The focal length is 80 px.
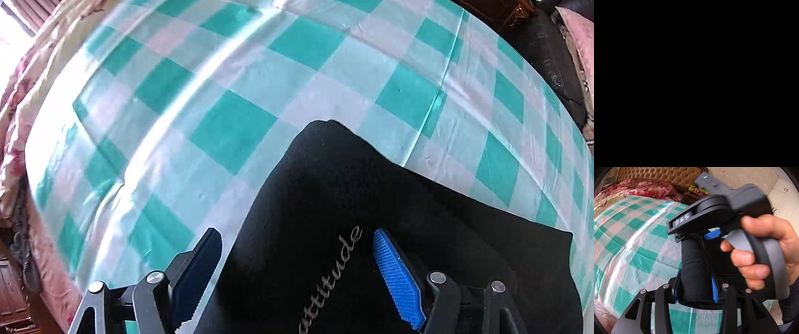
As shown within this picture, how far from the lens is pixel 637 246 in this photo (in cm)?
15.7

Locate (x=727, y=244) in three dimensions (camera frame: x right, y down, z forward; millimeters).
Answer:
(42, -9, 100)

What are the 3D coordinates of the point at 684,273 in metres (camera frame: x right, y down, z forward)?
(-0.016, 0.029, 0.101)

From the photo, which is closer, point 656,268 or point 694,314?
point 694,314

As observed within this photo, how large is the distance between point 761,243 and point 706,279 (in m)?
0.077

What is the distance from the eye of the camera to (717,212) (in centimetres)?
6.6

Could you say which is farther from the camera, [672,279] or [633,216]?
[633,216]

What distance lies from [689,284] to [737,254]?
0.065m

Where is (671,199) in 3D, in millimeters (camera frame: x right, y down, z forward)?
(-286, -599, 737)

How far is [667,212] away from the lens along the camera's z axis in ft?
1.003

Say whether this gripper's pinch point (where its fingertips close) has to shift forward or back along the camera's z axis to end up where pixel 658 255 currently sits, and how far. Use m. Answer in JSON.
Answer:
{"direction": "forward", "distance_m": 0.039}

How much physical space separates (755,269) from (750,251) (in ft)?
0.070

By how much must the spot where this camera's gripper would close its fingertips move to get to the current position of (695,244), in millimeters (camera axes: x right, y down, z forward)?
(-1, -47, 4)

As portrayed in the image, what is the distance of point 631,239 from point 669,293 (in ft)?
0.611

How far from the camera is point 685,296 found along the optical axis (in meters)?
0.079

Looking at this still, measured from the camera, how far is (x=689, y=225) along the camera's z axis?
9.1 cm

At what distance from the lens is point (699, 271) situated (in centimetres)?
9.8

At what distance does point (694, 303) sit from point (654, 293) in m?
0.060

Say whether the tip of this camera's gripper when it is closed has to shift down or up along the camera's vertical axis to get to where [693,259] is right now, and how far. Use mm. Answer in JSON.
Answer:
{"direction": "up", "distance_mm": 24}

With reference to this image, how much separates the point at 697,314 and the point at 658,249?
17.1cm

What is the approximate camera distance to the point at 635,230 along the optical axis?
179mm

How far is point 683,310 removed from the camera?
118 mm

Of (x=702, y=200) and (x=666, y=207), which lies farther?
(x=666, y=207)

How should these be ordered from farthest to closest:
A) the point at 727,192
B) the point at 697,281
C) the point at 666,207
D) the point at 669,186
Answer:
the point at 669,186
the point at 666,207
the point at 697,281
the point at 727,192

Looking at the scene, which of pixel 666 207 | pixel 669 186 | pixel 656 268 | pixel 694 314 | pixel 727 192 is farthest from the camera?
pixel 669 186

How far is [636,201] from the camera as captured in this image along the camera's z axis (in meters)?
0.269

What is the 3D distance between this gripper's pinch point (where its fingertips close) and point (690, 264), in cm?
3.0
